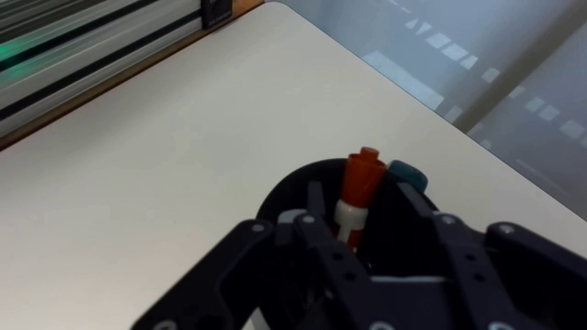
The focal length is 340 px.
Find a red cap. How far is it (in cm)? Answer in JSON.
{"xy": [365, 167], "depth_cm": 16.2}
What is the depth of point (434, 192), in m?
0.296
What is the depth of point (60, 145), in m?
0.251
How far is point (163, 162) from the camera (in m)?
0.260
